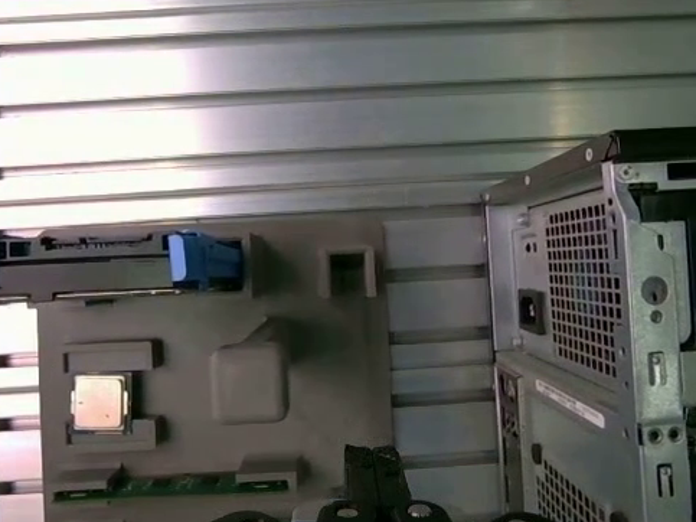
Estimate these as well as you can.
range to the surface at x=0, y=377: 356 mm.
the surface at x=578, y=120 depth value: 372 mm.
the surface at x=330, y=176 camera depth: 366 mm.
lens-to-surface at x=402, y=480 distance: 138 mm.
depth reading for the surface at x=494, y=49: 370 mm.
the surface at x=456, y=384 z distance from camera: 367 mm.
